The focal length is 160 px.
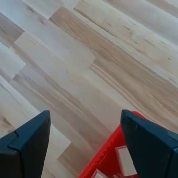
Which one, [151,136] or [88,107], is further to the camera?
[88,107]

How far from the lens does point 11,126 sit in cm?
24.1

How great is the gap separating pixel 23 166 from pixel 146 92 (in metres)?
0.222

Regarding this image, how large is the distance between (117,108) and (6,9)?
282 millimetres

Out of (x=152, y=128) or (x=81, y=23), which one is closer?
(x=152, y=128)

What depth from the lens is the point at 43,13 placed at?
0.966ft

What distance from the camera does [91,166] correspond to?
0.578ft

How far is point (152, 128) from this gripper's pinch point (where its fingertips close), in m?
0.043

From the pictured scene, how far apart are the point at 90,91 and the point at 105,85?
2.5cm

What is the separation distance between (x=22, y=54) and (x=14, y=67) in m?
0.028

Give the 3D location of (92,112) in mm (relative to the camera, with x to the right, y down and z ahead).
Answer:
(4, 36, 245)

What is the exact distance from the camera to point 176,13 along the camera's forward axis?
28.6cm

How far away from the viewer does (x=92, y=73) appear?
261 mm

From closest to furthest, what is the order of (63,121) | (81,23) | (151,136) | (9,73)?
(151,136) < (63,121) < (9,73) < (81,23)

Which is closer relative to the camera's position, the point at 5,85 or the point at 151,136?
the point at 151,136

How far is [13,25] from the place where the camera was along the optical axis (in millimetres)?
289

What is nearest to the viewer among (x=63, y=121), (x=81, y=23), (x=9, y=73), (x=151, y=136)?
(x=151, y=136)

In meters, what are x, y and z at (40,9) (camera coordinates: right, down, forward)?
(-0.092, -0.152, 0.297)

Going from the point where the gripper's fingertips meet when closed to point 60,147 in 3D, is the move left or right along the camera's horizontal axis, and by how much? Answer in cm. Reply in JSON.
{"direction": "left", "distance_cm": 4.1}

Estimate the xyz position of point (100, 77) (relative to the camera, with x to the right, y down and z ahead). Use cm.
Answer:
(1.8, -1.8, 25.9)

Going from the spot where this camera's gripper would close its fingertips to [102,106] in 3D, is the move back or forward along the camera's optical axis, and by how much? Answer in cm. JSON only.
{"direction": "forward", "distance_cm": 13.8}

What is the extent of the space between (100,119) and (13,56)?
18.5 cm

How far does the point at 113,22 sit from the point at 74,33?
0.070 meters

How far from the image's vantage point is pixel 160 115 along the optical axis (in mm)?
243

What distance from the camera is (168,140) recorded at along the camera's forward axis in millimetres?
68

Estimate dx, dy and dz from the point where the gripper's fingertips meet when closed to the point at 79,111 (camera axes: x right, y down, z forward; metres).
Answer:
(-0.015, 0.015, 0.137)

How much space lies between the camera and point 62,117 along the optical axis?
0.244 meters
